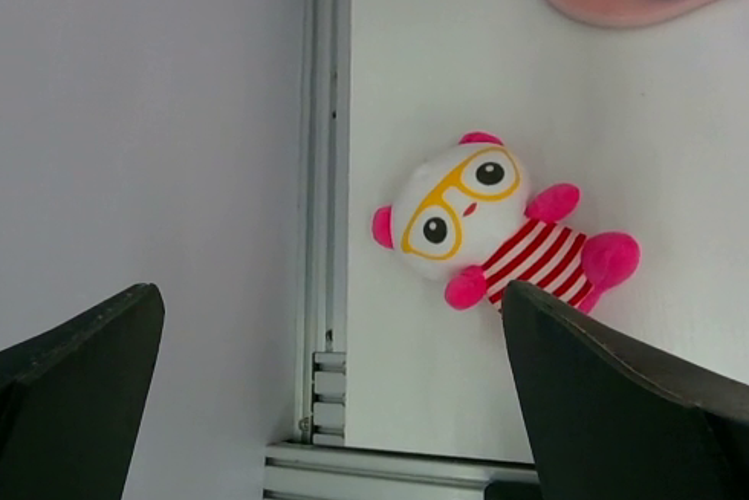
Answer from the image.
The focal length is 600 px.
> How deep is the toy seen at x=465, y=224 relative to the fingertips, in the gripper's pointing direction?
21.2 cm
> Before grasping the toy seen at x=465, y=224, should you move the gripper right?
yes
